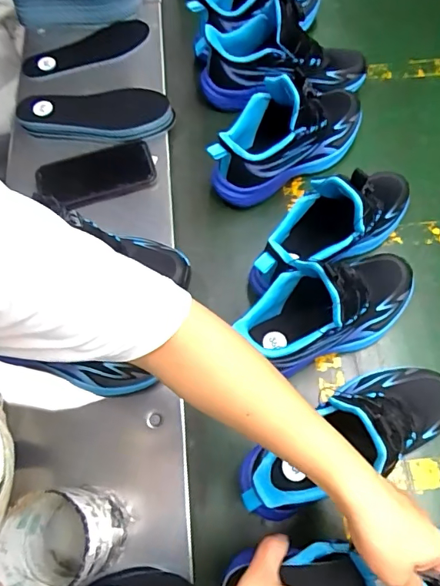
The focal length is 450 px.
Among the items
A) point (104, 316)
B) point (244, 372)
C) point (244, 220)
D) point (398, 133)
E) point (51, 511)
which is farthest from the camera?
point (398, 133)

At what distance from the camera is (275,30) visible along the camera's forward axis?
0.615 meters

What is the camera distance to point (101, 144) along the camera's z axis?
67.2 centimetres

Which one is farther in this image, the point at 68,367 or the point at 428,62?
the point at 428,62

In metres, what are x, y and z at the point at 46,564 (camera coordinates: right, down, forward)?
(-0.169, 0.265, 0.446)

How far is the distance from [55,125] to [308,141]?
364 mm

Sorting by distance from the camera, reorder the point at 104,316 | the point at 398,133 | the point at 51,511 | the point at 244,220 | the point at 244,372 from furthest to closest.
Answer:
the point at 398,133
the point at 244,220
the point at 51,511
the point at 244,372
the point at 104,316

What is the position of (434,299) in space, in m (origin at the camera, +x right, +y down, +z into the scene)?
(0.270, 0.008, 0.573)

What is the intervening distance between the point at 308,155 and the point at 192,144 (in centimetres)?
21.3

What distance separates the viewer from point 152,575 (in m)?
0.444

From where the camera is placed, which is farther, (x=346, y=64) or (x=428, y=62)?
(x=428, y=62)

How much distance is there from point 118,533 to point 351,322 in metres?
0.323

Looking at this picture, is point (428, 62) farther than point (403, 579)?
Yes

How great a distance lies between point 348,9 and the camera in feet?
2.695

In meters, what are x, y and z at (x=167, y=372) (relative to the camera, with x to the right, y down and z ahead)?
(-0.038, 0.058, 0.328)

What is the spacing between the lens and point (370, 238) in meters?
0.569

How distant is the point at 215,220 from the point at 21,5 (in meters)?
0.475

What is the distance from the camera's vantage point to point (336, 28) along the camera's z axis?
831mm

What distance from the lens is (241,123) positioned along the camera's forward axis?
1.909 feet

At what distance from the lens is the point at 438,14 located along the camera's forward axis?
81.1 cm

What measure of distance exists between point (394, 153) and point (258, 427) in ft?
1.748

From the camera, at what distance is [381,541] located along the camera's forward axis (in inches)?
12.28

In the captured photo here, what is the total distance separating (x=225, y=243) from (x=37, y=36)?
0.498 m
